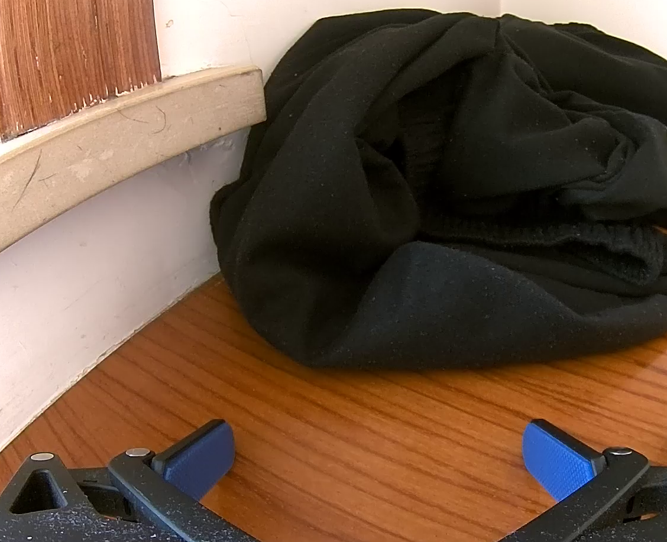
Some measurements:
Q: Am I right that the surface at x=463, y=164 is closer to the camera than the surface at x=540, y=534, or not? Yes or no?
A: no
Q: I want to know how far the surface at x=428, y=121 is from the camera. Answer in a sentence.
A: I'd estimate 20.6 centimeters.
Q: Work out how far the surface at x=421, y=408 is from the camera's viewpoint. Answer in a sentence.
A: The camera is 16.6 centimeters from the surface at x=421, y=408.
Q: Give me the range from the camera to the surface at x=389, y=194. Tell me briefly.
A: Somewhere near 19.5 centimeters.
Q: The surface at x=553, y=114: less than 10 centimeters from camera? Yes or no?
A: no
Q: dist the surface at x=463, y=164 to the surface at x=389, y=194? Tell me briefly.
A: Roughly 4.4 centimeters in a straight line.
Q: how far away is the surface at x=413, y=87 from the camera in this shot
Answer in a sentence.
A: It's about 19.2 centimeters away.
